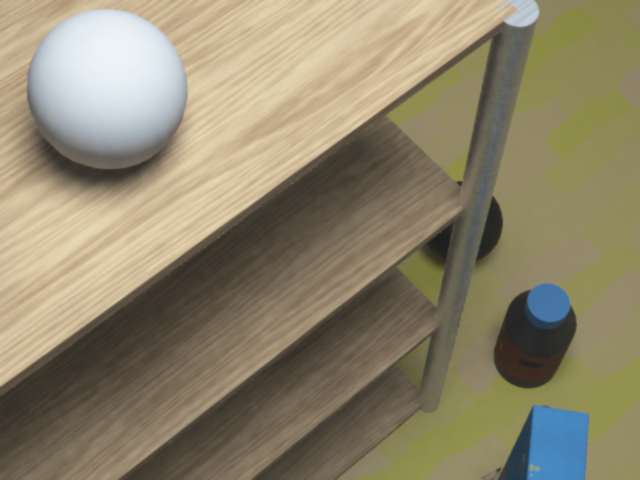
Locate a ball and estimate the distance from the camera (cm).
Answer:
(107, 89), 38.4 cm

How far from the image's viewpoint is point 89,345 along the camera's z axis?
0.565 meters

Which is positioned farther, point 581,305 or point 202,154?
point 581,305

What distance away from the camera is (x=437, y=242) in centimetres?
89.9

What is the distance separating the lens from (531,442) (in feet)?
2.207

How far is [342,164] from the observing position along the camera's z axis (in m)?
0.612

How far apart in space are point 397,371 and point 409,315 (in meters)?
0.158

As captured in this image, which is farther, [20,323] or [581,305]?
[581,305]

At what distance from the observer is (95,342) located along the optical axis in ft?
1.856

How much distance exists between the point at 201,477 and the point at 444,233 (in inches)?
11.80

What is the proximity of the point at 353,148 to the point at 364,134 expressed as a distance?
0.011 metres

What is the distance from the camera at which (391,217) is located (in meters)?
0.597

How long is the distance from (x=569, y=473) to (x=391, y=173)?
0.685 feet

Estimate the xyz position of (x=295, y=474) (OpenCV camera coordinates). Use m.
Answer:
(-0.018, 0.175, 0.853)

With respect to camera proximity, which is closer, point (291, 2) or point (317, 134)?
point (317, 134)

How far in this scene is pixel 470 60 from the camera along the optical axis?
1.033 m

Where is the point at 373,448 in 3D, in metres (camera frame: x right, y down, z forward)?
(0.041, 0.158, 0.868)

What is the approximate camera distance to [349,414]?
0.874 meters
